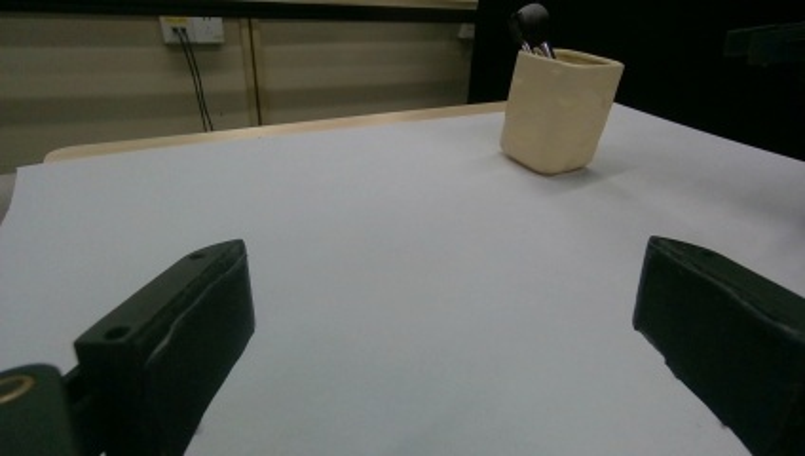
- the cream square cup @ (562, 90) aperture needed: 4 inches
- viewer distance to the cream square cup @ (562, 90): 15 inches
